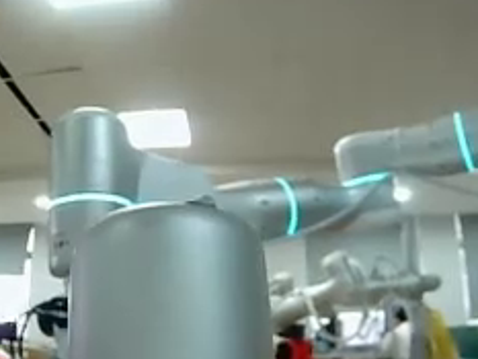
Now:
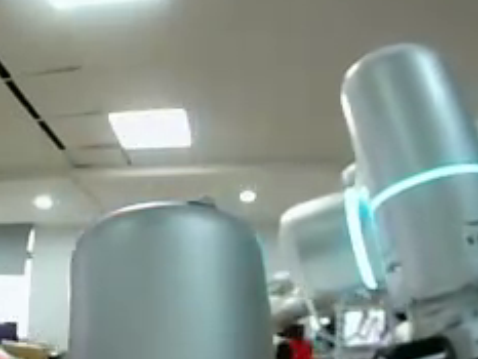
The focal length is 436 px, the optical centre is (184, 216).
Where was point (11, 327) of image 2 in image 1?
[11, 327]
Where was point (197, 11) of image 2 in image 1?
[198, 11]
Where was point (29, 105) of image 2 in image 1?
[30, 105]
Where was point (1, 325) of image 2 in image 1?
[0, 325]
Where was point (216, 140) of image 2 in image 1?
[215, 140]
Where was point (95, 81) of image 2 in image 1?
[95, 81]
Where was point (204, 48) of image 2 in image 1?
[204, 48]
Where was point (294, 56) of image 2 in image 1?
[294, 56]
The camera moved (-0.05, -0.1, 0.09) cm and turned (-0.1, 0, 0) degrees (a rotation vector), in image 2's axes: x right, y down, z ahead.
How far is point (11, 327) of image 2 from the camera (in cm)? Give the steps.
Same point in image 1: (11, 327)
Lens distortion: too large to triangulate
Depth by eye: about 493.9 cm
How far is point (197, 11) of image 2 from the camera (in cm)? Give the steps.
Same point in image 1: (198, 11)
Lens distortion: too large to triangulate
Depth by eye: about 222.7 cm
